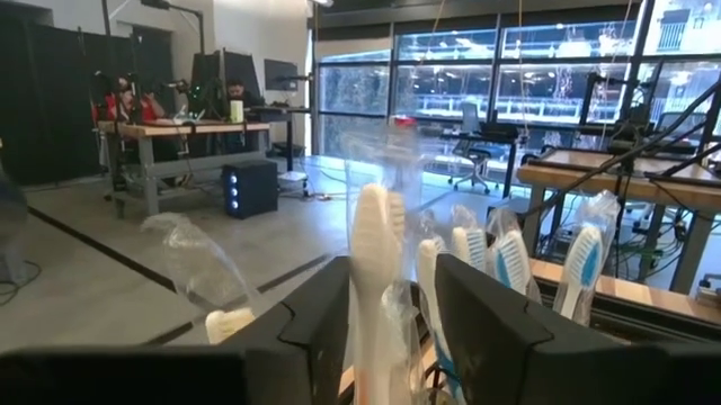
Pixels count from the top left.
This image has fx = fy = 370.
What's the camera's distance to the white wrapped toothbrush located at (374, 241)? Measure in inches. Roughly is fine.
Approximately 4 in.

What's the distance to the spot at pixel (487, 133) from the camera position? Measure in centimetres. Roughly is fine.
Depth: 397 cm.

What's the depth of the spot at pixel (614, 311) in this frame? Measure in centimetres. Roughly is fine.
I'd say 47 cm.

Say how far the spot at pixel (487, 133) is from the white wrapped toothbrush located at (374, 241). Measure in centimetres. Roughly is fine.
417 cm

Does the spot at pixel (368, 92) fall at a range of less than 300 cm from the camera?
No

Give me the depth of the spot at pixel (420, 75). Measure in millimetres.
Estimated at 4644 mm.

